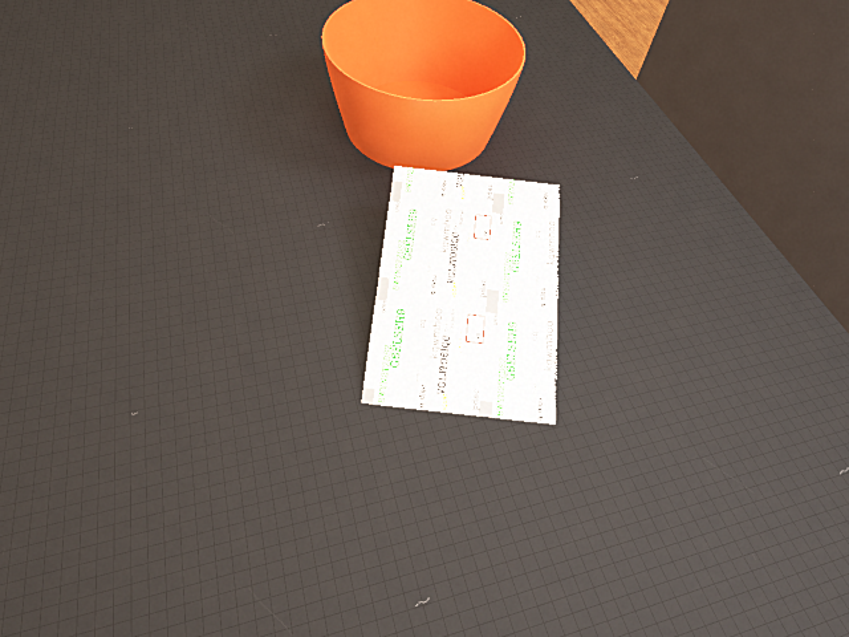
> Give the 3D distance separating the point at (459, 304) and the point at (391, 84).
278 mm
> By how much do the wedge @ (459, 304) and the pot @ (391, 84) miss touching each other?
37 mm
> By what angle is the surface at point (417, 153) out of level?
77°
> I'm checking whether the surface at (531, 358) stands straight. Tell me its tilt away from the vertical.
76°
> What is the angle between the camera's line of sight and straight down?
36°
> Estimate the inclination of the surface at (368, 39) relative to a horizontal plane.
79°
